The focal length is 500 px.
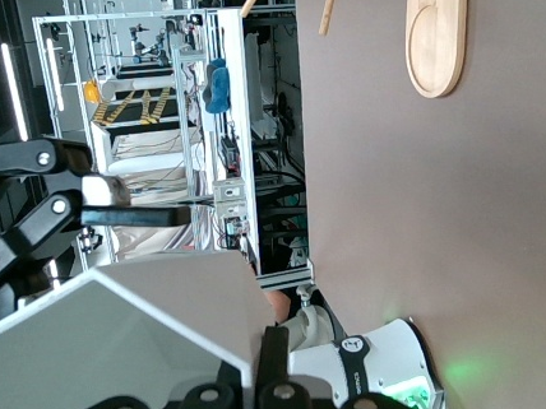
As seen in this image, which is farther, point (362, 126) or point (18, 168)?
point (362, 126)

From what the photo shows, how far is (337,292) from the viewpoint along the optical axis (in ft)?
4.74

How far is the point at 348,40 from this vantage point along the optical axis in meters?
1.06

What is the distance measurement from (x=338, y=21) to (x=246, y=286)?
103.6 centimetres

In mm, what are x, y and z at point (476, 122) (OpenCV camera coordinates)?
(277, -111, 656)

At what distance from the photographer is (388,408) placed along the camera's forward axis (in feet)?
0.36

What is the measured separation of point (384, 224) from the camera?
1.03 meters

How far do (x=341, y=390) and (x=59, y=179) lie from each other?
768mm

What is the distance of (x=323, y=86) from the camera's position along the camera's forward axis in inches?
50.27

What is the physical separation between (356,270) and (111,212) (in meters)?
1.07

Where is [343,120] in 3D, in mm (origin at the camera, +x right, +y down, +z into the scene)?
(169, -201, 1164)

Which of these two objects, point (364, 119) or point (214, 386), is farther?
point (364, 119)

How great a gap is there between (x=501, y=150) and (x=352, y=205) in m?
0.59

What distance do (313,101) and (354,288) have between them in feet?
1.74

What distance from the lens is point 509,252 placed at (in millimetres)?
635

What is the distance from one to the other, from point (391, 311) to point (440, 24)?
2.024 ft

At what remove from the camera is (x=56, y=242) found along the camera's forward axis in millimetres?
239

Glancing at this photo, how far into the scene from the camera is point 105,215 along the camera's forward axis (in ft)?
0.75

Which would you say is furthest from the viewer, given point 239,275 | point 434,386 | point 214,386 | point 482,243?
point 434,386

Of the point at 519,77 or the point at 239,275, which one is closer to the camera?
the point at 239,275

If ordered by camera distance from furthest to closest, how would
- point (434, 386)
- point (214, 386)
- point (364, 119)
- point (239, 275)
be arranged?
point (364, 119), point (434, 386), point (239, 275), point (214, 386)

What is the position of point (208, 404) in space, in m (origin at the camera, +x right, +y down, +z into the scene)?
(-0.015, 0.046, 0.117)

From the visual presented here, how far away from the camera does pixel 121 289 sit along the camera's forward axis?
149 mm
